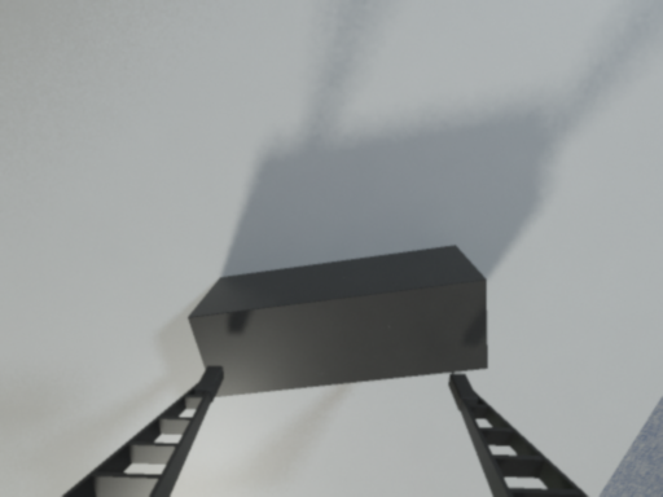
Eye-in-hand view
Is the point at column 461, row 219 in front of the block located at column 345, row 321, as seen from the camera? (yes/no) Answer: no
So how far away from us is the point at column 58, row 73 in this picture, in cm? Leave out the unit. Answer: 18.3
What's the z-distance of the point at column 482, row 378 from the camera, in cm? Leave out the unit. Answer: 23.7
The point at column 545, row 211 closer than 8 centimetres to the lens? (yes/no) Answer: no
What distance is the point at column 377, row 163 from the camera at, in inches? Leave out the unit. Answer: 7.6
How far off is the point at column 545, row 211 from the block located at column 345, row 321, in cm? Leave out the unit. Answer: 13.0
